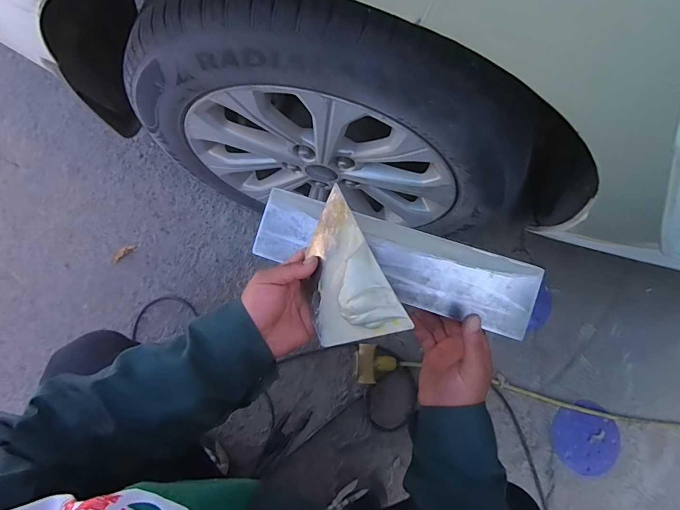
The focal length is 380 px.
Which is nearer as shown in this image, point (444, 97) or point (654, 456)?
point (444, 97)

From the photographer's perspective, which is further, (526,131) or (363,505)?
(363,505)

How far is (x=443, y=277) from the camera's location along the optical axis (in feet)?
1.490

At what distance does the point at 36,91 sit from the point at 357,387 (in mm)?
1100

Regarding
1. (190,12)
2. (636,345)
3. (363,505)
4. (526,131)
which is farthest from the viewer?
(636,345)

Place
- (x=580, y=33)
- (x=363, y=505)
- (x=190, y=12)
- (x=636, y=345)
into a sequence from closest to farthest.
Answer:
(x=580, y=33)
(x=190, y=12)
(x=363, y=505)
(x=636, y=345)

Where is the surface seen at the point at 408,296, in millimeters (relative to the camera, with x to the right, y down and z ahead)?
(82, 50, 461)

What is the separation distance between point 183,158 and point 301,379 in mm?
516

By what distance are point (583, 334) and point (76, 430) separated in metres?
0.950

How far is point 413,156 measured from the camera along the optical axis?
50.7 centimetres

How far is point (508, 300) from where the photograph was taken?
1.461 ft

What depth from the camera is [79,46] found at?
521 mm

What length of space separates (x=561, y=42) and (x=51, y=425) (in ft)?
1.652

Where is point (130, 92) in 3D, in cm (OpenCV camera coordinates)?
(-29.1, -22.5, 53.2)

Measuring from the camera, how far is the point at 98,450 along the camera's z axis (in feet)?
1.105

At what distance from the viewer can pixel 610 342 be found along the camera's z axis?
0.871 meters

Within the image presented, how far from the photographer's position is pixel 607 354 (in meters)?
0.865

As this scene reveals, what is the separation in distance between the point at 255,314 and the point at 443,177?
32.6cm

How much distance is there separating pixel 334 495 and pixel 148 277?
63.0 cm

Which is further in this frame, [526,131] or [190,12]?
[526,131]

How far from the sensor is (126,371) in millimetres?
384

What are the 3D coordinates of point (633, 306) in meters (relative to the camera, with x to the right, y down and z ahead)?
(0.682, 0.120, 0.884)

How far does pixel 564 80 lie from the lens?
287 millimetres
